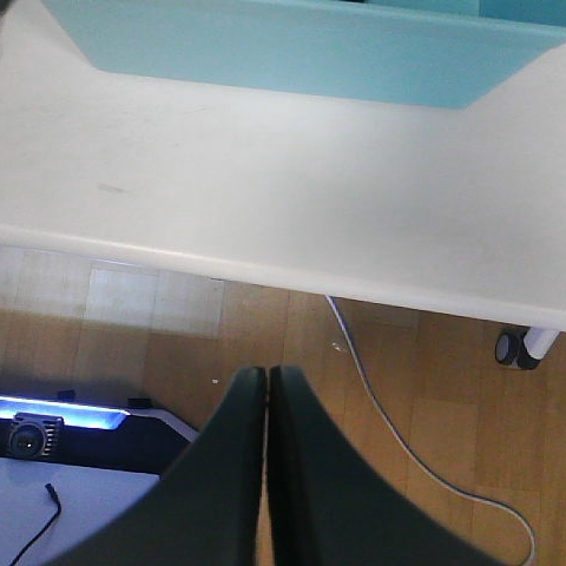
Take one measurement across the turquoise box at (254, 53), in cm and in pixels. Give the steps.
True span ≈ 21.8 cm
Edges: (85, 53), (541, 53)
Span in the image = 541 − 85 = 456 px
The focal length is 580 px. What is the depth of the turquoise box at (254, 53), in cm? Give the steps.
Distance = focal length × true span ÷ span in the image = 580 × 21.8 ÷ 456 = 27.7 cm
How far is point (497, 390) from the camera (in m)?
1.147
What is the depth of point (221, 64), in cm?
29.9
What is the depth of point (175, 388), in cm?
106.6
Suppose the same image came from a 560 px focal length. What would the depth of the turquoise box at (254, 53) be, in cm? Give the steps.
Distance = focal length × true span ÷ span in the image = 560 × 21.8 ÷ 456 = 26.8 cm
